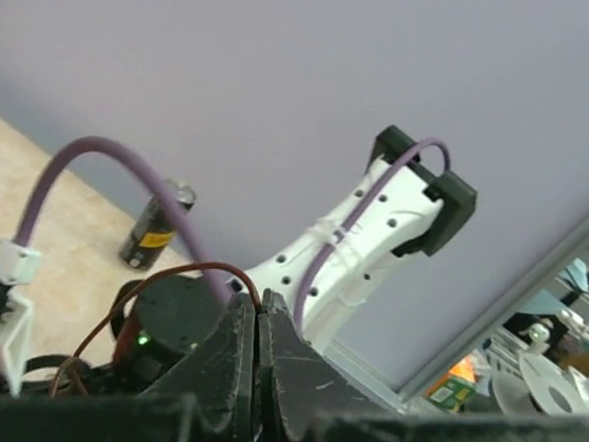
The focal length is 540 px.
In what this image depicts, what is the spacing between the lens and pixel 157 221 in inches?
29.90

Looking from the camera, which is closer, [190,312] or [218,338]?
[218,338]

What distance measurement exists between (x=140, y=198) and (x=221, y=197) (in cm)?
15.0

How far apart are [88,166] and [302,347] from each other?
0.933 m

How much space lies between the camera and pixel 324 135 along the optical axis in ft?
2.783

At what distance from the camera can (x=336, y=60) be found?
806 millimetres

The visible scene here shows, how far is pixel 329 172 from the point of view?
0.866m

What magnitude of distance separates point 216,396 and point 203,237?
894mm

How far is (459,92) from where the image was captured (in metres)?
0.778

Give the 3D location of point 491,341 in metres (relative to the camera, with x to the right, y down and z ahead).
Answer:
(0.445, 0.275, 1.254)

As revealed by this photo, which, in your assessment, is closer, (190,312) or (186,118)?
(190,312)

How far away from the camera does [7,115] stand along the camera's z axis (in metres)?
0.976

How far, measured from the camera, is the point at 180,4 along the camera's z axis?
2.736 feet

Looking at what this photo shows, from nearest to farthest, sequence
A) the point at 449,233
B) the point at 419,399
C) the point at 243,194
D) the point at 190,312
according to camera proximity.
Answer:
the point at 190,312 < the point at 449,233 < the point at 243,194 < the point at 419,399

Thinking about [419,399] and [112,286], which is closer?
[112,286]

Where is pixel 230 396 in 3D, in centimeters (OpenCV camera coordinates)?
(-0.9, 2.6, 7.7)

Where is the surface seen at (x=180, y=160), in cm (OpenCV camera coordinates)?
(-19.6, -10.4, 92.1)

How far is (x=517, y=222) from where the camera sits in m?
0.821

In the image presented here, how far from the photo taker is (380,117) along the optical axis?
81.8 centimetres

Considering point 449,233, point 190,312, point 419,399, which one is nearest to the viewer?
point 190,312

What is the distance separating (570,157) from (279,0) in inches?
18.32

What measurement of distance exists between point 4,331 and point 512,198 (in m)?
0.719

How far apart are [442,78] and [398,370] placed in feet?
1.625
